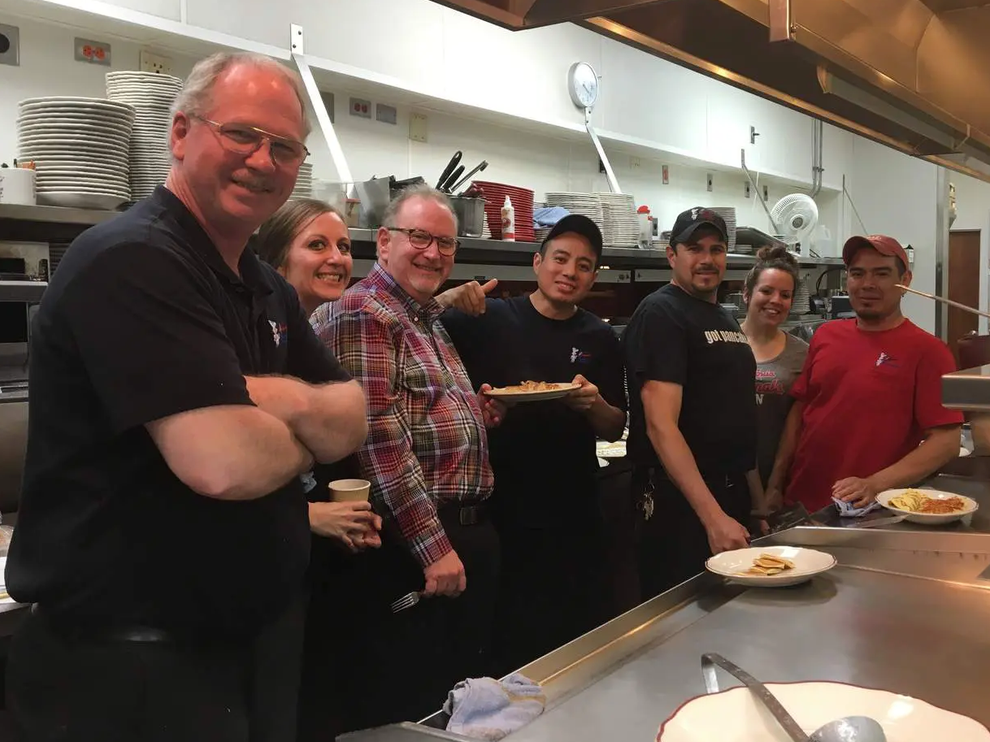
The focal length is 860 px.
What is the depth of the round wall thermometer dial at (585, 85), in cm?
499.2
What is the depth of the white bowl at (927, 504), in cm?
195.9
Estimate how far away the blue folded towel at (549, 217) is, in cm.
407.4
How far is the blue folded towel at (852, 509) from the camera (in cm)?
212.0
